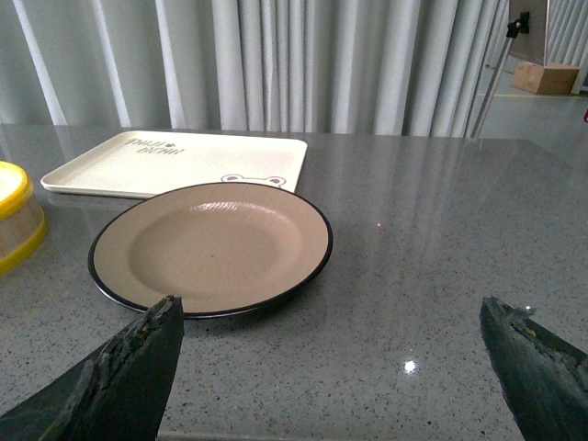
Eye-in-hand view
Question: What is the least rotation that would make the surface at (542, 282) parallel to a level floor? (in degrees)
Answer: 0

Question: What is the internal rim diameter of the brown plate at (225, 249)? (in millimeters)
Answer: 203

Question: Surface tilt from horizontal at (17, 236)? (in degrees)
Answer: 85

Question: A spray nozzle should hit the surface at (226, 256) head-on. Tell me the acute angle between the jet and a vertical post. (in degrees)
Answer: 4

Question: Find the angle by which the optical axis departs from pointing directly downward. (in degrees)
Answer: 60

